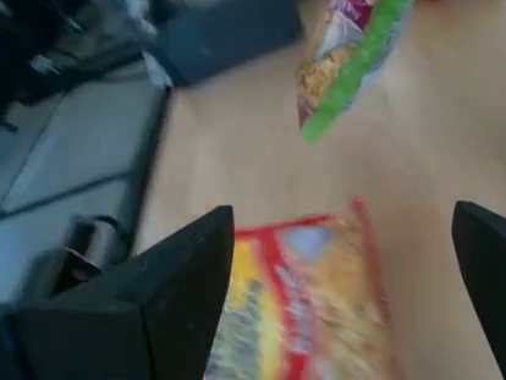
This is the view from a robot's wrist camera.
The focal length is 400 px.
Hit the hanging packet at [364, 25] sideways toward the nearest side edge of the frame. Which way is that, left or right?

right

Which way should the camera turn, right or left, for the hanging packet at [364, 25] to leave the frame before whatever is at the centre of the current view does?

left

